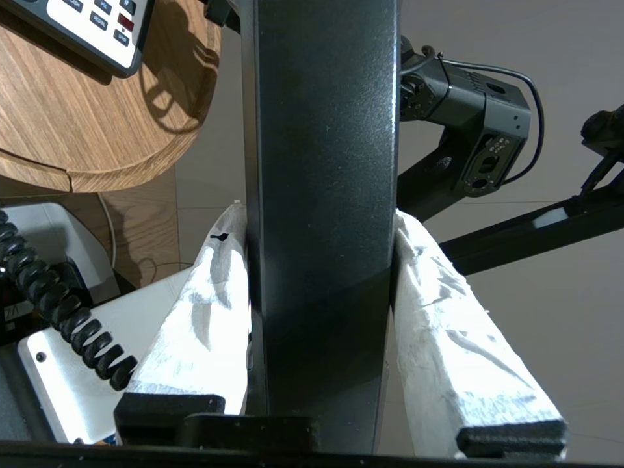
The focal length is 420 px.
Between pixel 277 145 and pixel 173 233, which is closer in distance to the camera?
pixel 277 145

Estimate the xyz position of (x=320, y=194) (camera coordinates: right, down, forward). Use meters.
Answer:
(0.002, -0.011, 0.120)

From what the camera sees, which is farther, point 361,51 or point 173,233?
point 173,233

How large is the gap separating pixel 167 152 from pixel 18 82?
15.1 cm

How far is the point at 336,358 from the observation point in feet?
0.437

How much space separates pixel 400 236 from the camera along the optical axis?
0.433ft

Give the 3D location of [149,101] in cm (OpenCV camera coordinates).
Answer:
(-15.4, -12.6, 39.4)

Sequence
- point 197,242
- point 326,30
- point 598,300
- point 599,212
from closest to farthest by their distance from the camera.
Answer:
point 326,30 < point 599,212 < point 598,300 < point 197,242

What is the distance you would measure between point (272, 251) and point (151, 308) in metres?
0.280

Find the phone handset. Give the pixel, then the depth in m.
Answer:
[322,130], 0.116 m

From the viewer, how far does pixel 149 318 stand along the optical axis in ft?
1.189

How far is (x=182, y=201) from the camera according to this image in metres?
1.305

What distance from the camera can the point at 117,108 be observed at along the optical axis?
0.358m

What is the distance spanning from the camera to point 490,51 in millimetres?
938

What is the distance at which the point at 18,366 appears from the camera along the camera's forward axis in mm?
380

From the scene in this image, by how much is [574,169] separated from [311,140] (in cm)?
96.2

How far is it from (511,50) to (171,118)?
795 millimetres

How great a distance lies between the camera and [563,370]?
967 mm
